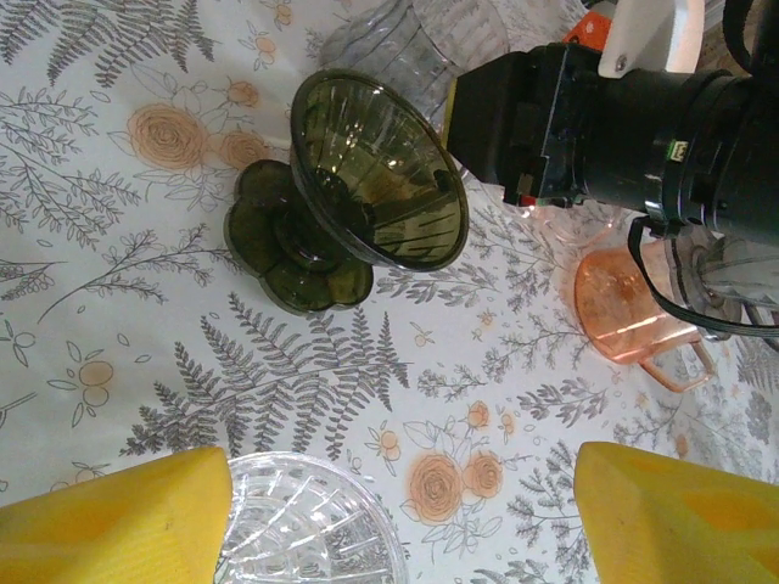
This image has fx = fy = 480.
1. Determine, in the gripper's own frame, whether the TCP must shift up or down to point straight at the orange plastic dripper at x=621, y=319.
Move down.
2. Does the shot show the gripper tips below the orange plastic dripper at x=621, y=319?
Yes.
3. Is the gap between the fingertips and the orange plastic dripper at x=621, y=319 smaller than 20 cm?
No.
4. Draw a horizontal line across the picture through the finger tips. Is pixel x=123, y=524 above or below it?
Pixel x=123, y=524 appears below the finger tips in the picture.
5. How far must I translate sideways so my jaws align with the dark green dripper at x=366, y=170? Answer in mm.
Around 17 mm to the left.
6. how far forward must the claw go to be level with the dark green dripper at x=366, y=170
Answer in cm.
19 cm ahead.
